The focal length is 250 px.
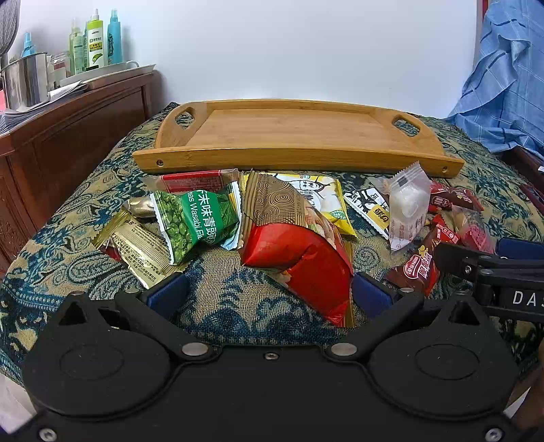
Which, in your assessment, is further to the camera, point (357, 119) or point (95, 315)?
point (357, 119)

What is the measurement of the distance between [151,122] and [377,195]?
46.5cm

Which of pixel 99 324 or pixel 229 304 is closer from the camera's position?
pixel 99 324

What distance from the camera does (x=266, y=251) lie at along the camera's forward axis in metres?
0.102

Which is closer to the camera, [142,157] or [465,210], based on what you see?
[465,210]

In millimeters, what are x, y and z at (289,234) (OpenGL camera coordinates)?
(8, -8, -106)

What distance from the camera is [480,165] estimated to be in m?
0.310

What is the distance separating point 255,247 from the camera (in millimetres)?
102

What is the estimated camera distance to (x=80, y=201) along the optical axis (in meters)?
0.224

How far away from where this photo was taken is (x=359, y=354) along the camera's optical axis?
0.185 ft

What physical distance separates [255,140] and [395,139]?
202 millimetres

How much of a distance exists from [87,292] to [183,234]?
0.084 m

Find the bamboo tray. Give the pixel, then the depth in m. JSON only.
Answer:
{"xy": [292, 136], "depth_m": 0.308}

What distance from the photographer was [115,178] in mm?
256

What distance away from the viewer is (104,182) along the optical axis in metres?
0.252

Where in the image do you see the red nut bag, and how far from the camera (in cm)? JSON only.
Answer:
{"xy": [303, 258], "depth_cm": 10.9}

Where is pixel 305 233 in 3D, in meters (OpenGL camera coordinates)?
(0.015, -0.008, -0.108)

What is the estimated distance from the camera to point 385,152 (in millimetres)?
232

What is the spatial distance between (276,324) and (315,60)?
67.0 cm
